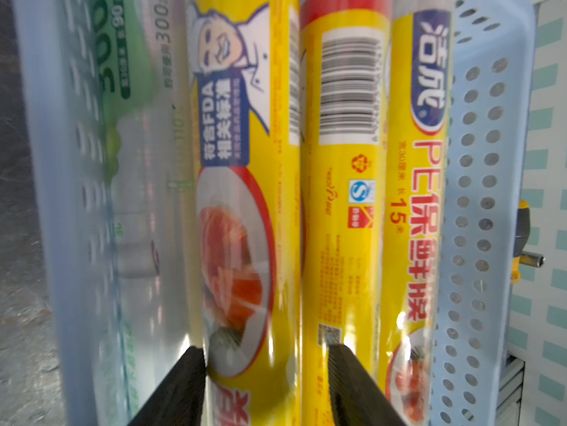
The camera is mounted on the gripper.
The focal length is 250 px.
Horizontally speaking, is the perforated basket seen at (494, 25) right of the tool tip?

Yes

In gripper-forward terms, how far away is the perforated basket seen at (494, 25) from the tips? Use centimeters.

The perforated basket seen at (494, 25): 12.6 cm.

